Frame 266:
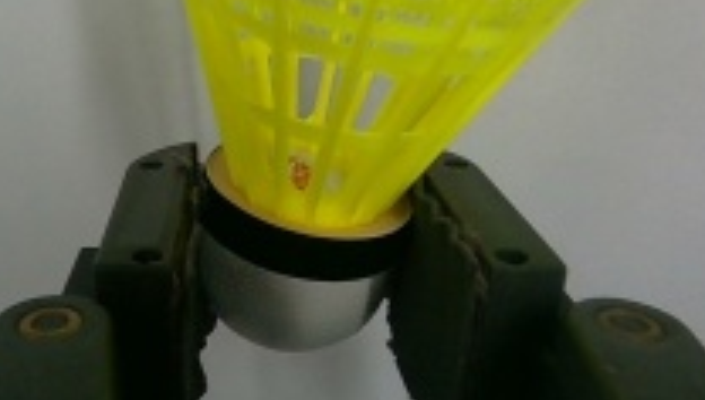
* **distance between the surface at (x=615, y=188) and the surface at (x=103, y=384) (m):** 0.108
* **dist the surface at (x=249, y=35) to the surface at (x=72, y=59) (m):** 0.070
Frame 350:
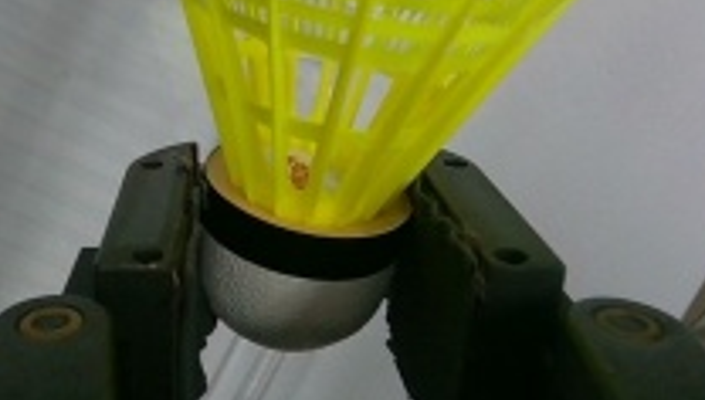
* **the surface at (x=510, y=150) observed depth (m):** 0.271
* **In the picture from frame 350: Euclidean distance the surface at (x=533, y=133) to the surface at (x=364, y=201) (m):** 0.197
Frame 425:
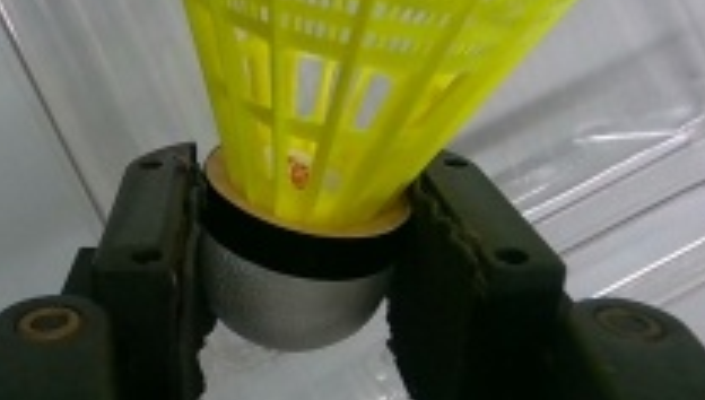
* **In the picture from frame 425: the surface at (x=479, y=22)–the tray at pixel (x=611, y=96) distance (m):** 0.150
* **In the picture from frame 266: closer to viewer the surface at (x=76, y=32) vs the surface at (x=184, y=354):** surface at (x=184, y=354)
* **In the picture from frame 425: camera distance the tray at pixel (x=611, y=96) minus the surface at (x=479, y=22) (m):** 0.138
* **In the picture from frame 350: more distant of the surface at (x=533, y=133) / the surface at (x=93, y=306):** surface at (x=533, y=133)
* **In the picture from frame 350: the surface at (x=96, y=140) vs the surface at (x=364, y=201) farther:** surface at (x=96, y=140)
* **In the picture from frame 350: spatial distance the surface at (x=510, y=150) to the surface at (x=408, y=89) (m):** 0.202
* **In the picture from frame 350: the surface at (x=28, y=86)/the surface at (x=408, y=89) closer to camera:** surface at (x=408, y=89)
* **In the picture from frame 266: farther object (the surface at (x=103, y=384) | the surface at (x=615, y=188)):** surface at (x=615, y=188)
